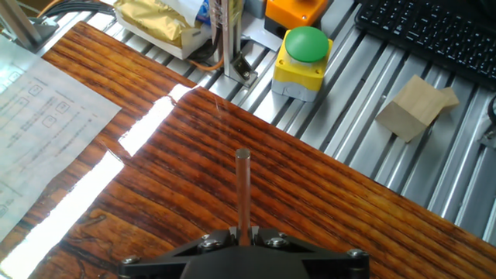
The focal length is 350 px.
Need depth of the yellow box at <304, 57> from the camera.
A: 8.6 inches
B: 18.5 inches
B
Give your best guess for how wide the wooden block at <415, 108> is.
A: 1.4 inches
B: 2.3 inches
B
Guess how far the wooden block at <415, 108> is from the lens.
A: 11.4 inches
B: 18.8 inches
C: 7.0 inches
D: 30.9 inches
B
